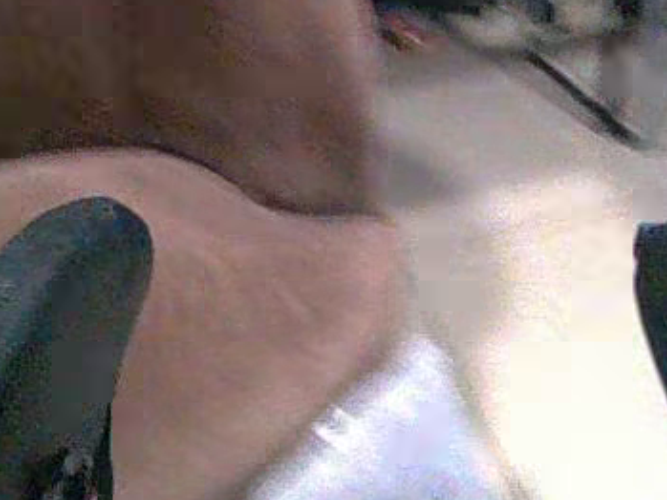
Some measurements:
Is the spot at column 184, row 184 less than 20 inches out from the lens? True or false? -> False
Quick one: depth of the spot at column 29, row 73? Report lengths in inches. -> About 32.6 inches
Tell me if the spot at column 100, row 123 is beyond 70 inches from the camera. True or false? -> False
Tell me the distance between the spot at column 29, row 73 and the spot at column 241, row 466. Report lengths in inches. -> About 20.2 inches
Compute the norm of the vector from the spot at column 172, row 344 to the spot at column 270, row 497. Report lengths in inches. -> About 5.5 inches
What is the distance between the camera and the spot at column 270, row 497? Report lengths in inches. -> About 21.0 inches
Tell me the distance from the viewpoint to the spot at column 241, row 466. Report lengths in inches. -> About 21.7 inches
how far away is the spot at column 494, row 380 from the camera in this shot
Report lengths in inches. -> About 40.3 inches
